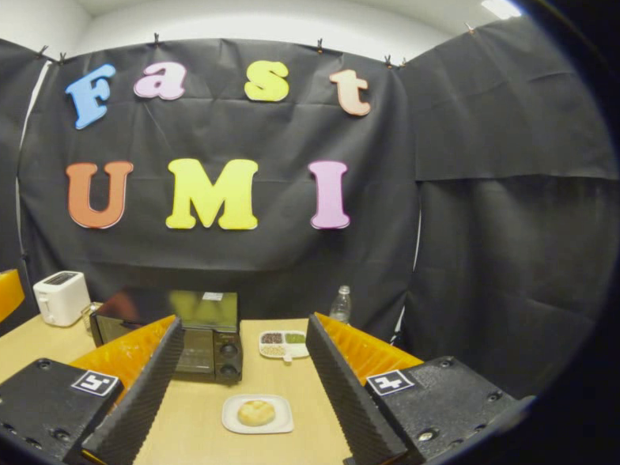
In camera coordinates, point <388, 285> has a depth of 112.6 centimetres.
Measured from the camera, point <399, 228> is 112.5 centimetres away.
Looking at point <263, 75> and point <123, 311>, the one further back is point <263, 75>.
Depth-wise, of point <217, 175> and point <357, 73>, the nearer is point <217, 175>.
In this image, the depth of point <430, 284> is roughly 102.2 centimetres.
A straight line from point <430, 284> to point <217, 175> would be 104.3 centimetres long.
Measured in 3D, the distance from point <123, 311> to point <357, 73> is 149.7 centimetres.
